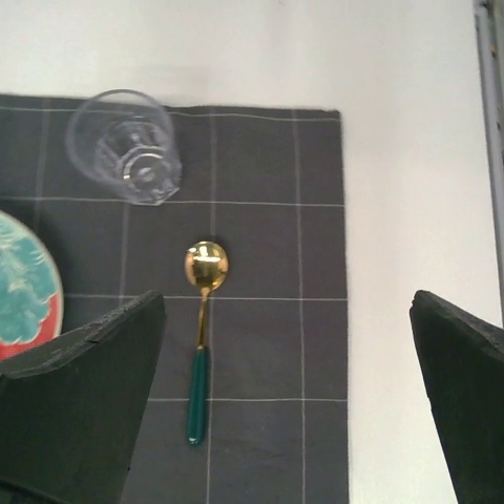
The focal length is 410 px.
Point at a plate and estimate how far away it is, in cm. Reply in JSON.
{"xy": [7, 286], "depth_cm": 37.7}
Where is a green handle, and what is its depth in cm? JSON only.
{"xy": [201, 362], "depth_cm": 38.2}
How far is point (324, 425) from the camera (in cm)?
38.3
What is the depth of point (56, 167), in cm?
41.3
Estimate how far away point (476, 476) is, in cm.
9.9
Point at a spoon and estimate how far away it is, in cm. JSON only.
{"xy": [206, 263], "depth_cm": 38.6}
